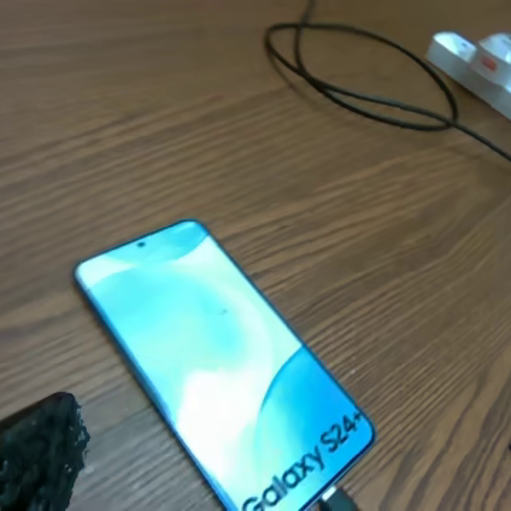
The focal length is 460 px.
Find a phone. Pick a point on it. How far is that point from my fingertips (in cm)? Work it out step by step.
Where the fingertips would meet: at (305, 420), depth ~ 9.5 cm
Phone: at (270, 425), depth ~ 20.8 cm
Forward = object depth - fingertip depth = 20.8 - 9.5 = 11.3 cm
Right of the fingertips ~ -1.7 cm
Down from the fingertips ~ 4.2 cm
Total distance = sqrt(forward**2 + right**2 + down**2) = sqrt(11.3**2 + (-1.7)**2 + 4.2**2) = 12.2 cm
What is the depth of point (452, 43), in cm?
52.2
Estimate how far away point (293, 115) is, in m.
0.39
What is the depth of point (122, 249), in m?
0.24
